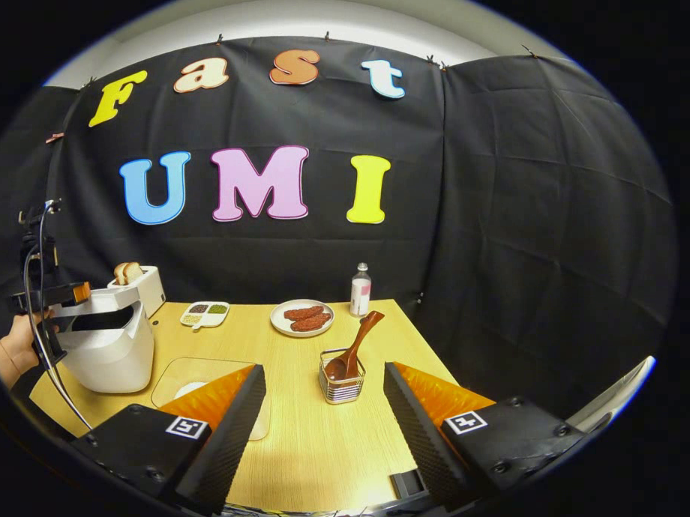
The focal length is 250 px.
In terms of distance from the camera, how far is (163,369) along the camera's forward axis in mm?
412

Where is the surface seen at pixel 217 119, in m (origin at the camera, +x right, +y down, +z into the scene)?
(-0.454, -0.593, 0.649)

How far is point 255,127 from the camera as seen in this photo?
703 millimetres

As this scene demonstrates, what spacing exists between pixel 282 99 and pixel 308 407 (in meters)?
1.075

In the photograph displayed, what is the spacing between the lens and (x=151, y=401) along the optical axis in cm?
28.9

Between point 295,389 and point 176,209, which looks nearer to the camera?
point 295,389

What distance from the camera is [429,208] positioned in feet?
3.145

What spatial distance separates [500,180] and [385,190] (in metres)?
0.458

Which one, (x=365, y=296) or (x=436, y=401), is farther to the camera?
(x=365, y=296)

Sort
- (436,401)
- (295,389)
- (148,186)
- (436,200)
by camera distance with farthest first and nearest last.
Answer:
(436,200) > (148,186) > (295,389) > (436,401)

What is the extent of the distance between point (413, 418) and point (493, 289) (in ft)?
2.790

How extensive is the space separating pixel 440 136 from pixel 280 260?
0.919 m

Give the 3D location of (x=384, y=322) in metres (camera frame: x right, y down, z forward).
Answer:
(0.127, 0.228, 0.727)

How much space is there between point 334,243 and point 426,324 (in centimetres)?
61.1

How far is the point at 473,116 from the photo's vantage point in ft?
2.324

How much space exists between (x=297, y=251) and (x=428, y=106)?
935 mm

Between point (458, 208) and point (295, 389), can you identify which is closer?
point (295, 389)

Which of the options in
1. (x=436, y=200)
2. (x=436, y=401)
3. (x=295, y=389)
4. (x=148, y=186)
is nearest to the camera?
(x=436, y=401)

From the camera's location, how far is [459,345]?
2.869 feet

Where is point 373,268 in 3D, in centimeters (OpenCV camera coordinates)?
(11.9, 4.7, 98.2)

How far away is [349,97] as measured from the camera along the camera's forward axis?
739 mm

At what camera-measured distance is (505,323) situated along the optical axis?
0.694 meters

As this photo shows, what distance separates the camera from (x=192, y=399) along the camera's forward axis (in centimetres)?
7.9
